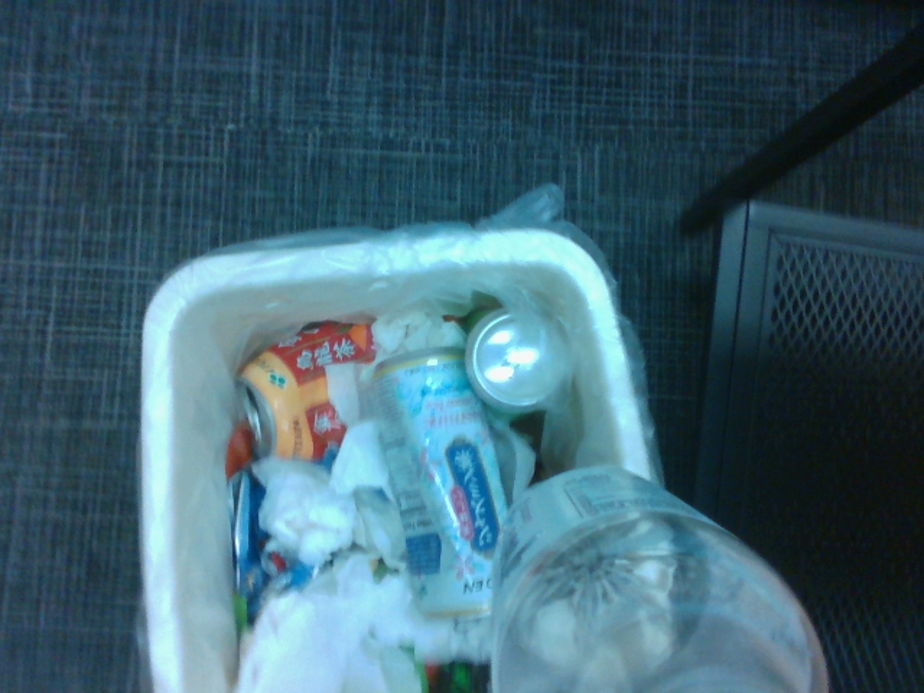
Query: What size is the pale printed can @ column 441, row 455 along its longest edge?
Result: That's around 14.5 cm.
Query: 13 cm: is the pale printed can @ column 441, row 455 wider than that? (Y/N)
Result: N.
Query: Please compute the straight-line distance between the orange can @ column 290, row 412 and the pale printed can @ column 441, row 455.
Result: Best guess: 9.4 cm.
